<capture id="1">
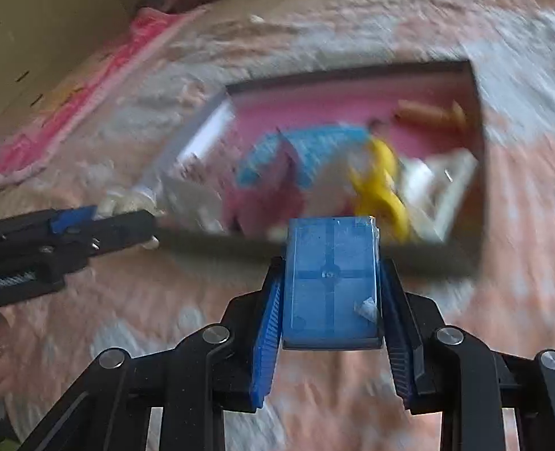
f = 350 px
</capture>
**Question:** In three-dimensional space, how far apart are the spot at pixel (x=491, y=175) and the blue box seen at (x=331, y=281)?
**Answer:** about 7.9 inches

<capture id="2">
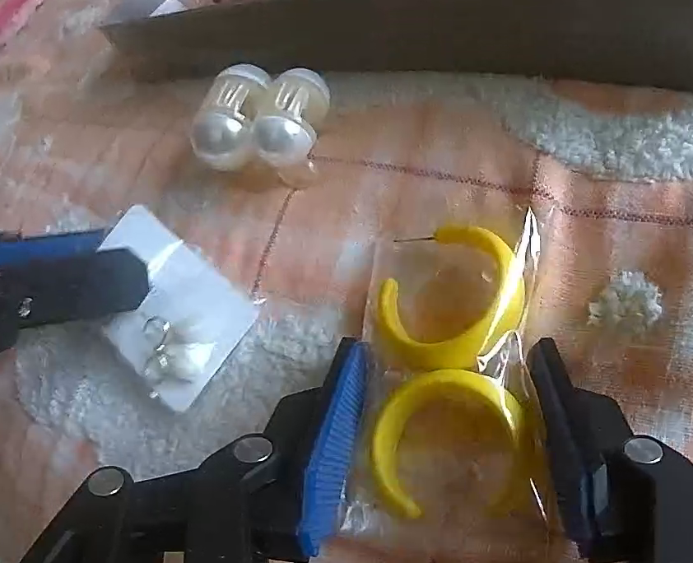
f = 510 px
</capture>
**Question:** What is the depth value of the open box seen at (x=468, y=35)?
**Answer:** about 5.5 inches

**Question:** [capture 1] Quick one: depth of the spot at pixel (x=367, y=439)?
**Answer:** about 6.4 inches

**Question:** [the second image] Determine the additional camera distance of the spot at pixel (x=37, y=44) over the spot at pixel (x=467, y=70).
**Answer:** about 9.9 inches

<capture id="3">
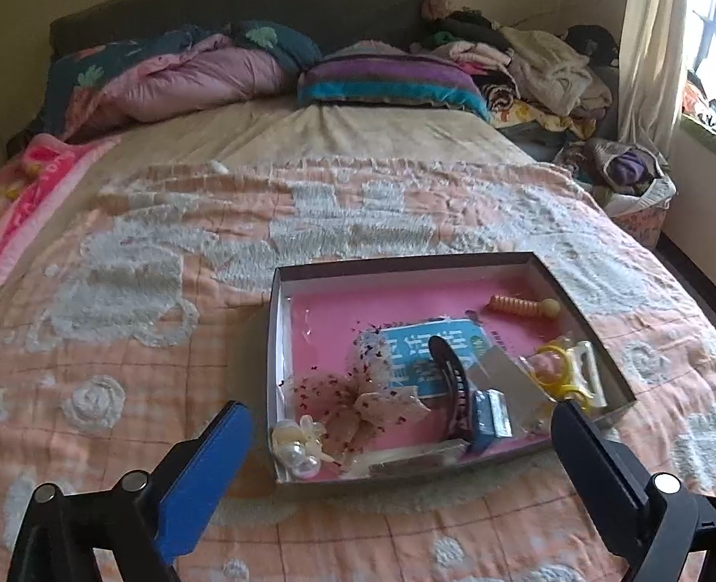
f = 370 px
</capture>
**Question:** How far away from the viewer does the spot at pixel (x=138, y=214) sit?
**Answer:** about 20.4 inches

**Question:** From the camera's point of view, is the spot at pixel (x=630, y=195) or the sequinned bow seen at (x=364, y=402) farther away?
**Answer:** the spot at pixel (x=630, y=195)

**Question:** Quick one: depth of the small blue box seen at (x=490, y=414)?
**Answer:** about 9.9 inches

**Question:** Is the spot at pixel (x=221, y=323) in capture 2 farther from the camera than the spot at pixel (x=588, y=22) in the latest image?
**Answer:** no

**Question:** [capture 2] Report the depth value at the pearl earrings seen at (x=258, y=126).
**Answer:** about 5.7 inches

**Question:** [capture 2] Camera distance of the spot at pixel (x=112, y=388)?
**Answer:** about 6.1 inches

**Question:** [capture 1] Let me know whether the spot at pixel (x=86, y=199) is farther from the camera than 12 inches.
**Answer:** yes

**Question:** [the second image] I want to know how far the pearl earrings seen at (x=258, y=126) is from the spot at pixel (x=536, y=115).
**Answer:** about 3.3 inches

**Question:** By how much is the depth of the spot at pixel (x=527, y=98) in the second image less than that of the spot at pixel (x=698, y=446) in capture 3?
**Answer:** 3.8 inches

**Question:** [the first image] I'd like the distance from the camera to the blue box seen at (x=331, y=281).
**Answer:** about 4.0 inches

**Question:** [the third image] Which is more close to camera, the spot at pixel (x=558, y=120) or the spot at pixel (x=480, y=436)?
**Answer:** the spot at pixel (x=480, y=436)

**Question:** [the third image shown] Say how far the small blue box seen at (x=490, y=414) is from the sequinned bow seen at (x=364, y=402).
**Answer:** about 3.7 inches

